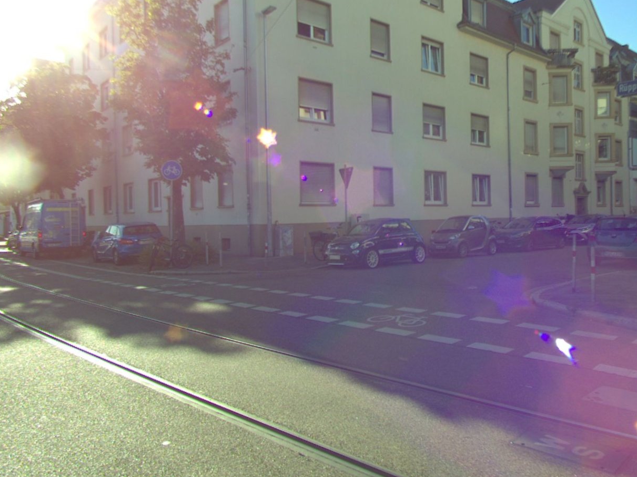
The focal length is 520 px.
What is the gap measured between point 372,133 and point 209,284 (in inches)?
479

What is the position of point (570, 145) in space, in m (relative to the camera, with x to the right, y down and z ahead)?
(16.09, -5.74, 31.91)

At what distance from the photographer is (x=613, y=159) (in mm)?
36118

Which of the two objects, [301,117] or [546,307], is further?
[301,117]

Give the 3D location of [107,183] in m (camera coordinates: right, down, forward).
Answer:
(-12.76, -3.30, 33.17)

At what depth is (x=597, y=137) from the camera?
119 ft

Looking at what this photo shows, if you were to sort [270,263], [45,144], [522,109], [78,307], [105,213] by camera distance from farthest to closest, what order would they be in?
[105,213], [522,109], [45,144], [270,263], [78,307]

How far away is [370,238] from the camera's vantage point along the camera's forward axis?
1541 centimetres

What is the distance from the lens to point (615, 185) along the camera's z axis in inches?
1518

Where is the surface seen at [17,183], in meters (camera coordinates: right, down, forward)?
(-21.46, -3.92, 39.70)

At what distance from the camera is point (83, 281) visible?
49.6 ft

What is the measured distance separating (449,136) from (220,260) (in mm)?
13800

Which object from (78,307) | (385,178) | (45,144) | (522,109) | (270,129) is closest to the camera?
(78,307)

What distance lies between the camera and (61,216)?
25.2m

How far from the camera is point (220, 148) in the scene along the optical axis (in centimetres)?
1845

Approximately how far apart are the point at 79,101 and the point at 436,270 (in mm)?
22271

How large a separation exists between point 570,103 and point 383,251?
23.1m

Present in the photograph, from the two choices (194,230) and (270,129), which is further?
(194,230)

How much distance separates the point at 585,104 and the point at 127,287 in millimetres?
34022

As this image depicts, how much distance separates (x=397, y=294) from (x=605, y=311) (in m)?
3.88

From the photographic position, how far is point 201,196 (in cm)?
2302

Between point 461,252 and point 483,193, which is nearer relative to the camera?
point 461,252

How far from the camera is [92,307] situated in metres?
10.1
